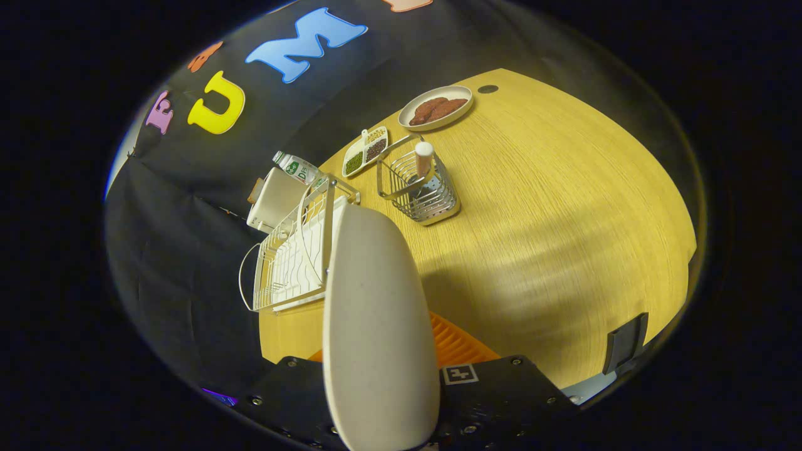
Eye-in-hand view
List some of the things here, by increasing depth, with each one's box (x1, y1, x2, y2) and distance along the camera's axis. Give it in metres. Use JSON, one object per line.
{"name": "brown food patty", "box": [426, 98, 467, 122], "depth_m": 0.367}
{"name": "brown food patty", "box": [410, 97, 448, 125], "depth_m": 0.408}
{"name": "white bowl", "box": [398, 85, 473, 132], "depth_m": 0.455}
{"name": "white plastic bottle", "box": [273, 151, 323, 188], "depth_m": 0.467}
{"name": "metal wire basket", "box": [243, 174, 360, 314], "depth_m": 0.492}
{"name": "white divided tray", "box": [342, 126, 389, 178], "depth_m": 0.535}

